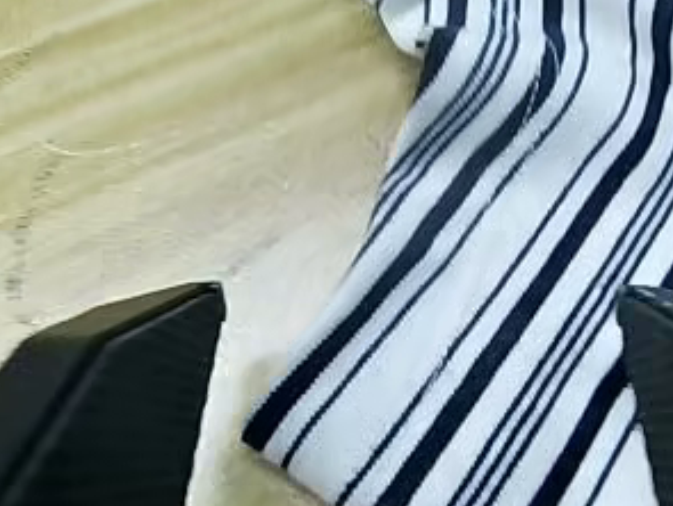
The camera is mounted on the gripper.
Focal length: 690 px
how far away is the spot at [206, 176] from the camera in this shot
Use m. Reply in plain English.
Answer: 0.136 m, roughly.
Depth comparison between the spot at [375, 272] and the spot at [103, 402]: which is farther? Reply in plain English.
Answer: The spot at [375, 272], it's more distant.
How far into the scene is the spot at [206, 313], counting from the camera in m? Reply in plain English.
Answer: Estimated at 0.095 m.
